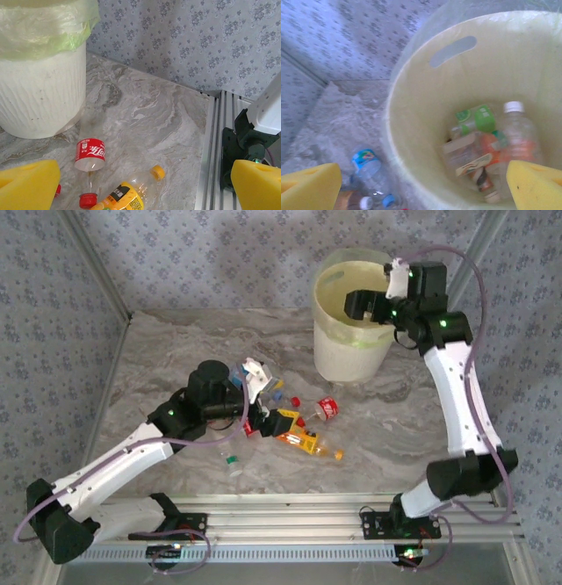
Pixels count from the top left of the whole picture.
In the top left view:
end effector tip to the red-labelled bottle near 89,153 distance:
11 inches
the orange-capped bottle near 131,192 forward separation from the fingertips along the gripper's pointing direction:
5 inches
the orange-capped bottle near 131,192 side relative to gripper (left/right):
Left
